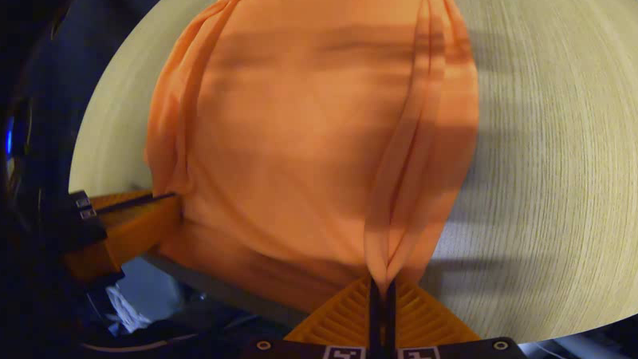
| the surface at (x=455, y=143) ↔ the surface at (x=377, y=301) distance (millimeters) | 110 |
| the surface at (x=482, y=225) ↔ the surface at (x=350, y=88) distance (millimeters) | 131 |
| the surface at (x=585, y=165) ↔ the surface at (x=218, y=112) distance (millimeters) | 284 |
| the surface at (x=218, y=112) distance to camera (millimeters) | 197 |
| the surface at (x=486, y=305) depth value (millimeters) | 118 |
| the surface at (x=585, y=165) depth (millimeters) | 101 |
